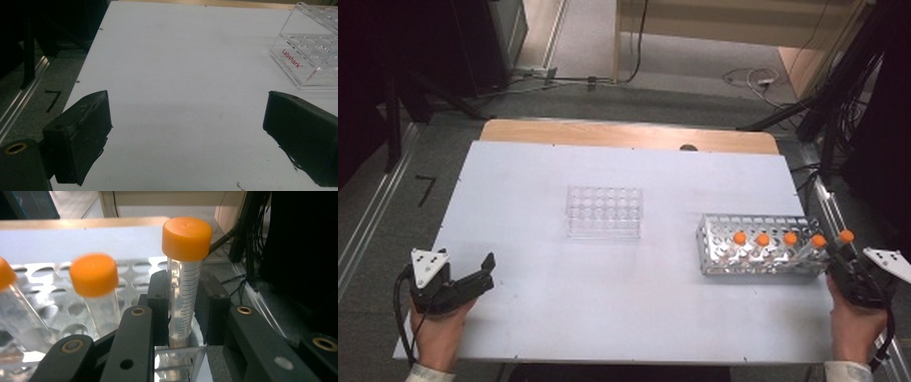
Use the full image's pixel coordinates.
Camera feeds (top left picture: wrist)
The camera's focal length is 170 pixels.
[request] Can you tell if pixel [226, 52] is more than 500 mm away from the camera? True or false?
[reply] false
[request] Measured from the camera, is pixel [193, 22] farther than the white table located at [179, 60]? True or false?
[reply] true
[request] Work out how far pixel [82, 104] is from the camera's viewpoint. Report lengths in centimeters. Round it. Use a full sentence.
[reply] From the lens, pixel [82, 104] is about 8 cm away.
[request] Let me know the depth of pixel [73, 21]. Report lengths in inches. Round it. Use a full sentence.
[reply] Along the camera's viewing axis, pixel [73, 21] is 46 in out.
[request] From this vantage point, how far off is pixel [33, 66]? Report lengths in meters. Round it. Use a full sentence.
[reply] The depth of pixel [33, 66] is 1.06 m.
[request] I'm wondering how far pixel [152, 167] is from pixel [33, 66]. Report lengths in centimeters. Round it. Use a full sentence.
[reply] The real-world distance between pixel [33, 66] and pixel [152, 167] is approximately 126 cm.
